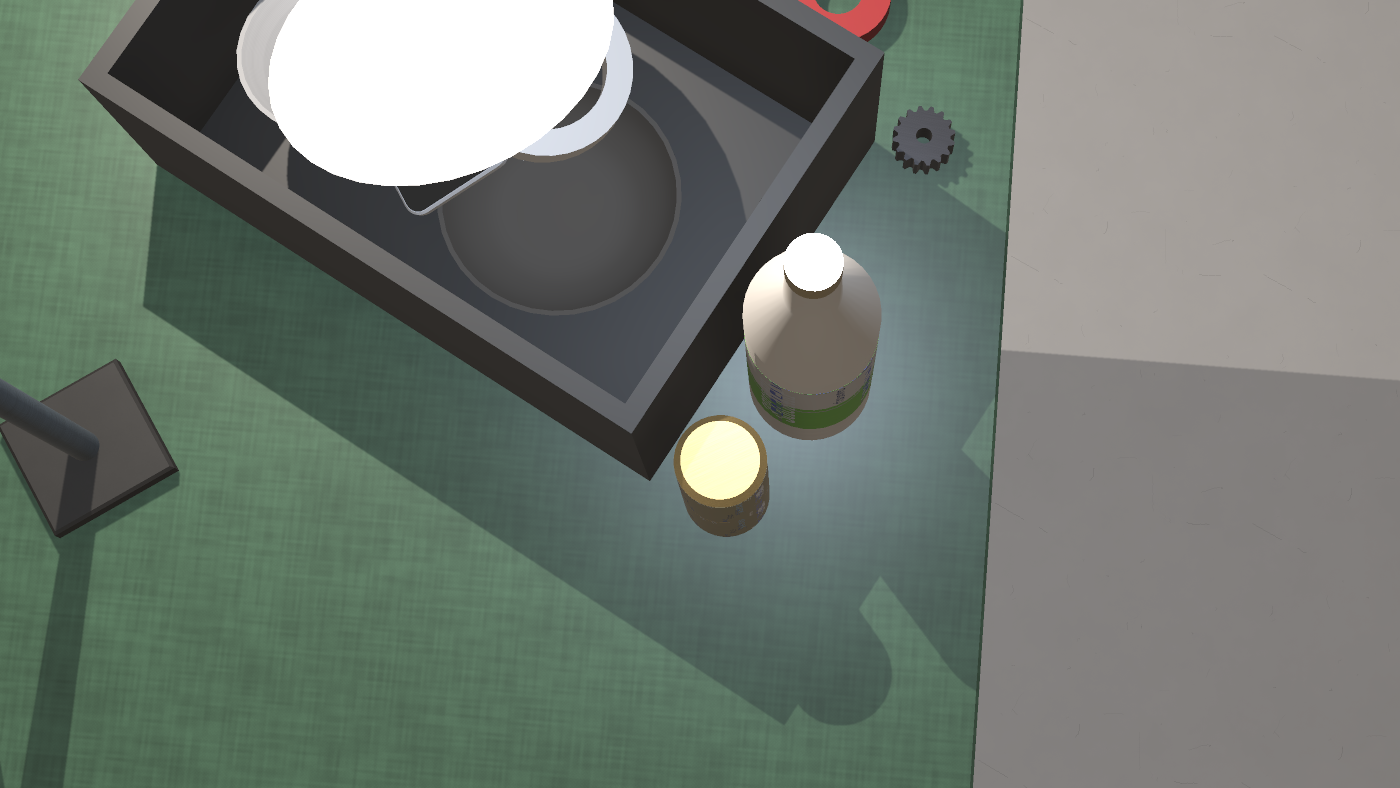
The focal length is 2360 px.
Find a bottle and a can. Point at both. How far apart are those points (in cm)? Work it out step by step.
Bottle: at (811, 338), depth ≈ 124.7 cm
Can: at (723, 475), depth ≈ 132.5 cm
Difference across the image ≈ 8.8 cm
Depth difference = 132.5 - 124.7 = 7.8 cm
Straight-line distance = √(difference across the image² + depth difference²) = √(8.8² + 7.8²) = 11.8 cm
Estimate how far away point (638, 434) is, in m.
1.32
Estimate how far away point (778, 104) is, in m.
1.50
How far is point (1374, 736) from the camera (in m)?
2.30
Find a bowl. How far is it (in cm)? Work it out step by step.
Location: (570, 219)
Edges: (467, 276), (678, 171)
Size in the image = √((678 - 467)² + (276 - 171)²) = 236 px
Actual size ≈ 14.6 cm
Depth = focal length × actual size / size in the image = 2360 × 14.6 / 236 = 146.0 cm
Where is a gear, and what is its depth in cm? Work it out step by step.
Location: (925, 129)
Edges: (892, 137), (954, 143)
Size in the image = √((954 - 892)² + (143 - 137)²) = 62 px
Actual size ≈ 3.9 cm
Depth = focal length × actual size / size in the image = 2360 × 3.9 / 62 = 148.5 cm
